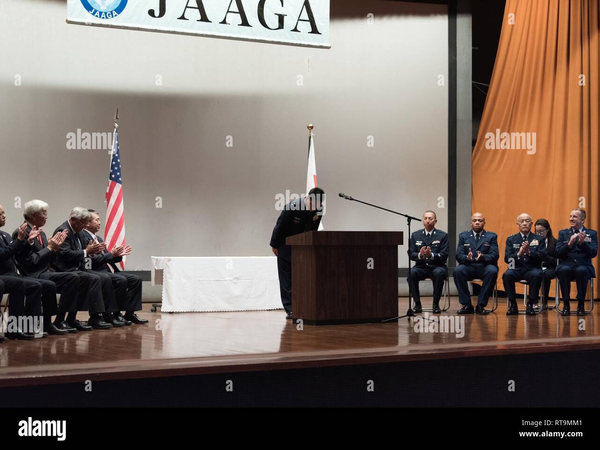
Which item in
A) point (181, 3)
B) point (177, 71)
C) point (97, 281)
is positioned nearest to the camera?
point (97, 281)

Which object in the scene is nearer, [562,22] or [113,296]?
[113,296]

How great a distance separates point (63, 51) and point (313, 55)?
10.7ft

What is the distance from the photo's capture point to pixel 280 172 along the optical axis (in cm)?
933

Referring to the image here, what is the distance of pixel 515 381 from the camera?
439 centimetres

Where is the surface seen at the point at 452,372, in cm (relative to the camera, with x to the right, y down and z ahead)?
(94, 91, 425)

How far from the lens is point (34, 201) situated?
5197mm

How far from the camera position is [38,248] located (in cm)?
540

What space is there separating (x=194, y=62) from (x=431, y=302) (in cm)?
438

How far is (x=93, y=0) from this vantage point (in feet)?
24.0

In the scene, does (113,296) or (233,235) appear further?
(233,235)

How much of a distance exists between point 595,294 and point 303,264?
4.56 metres

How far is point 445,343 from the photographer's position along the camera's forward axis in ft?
15.0

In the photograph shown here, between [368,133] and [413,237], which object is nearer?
[413,237]

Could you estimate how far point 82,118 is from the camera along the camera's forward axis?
8580 millimetres

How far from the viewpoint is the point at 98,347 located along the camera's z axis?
4.62 m

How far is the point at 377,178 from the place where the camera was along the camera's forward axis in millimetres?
9648

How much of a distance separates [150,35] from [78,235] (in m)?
3.91

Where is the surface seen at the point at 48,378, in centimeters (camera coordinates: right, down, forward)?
(-120, 73, 330)

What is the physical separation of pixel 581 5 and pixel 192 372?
769 centimetres

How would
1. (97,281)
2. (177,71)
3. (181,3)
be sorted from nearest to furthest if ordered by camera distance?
(97,281)
(181,3)
(177,71)

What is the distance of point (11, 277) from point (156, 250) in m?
3.91

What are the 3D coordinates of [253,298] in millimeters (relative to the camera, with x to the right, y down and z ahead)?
(-532, 842, 7914)
